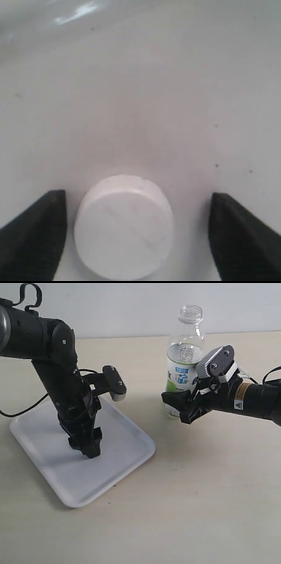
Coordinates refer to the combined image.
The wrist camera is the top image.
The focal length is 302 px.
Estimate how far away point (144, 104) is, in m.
0.12
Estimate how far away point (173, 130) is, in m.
0.12
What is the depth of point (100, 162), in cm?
11.9
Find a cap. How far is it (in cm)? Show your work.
Pixel: (123, 235)
Edges: (74, 227), (173, 227)
Size in the image = 173 - 74 = 99 px
True size ≈ 3.6 cm
Depth = focal length · true size / size in the image = 302 · 3.6 / 99 = 11.0 cm
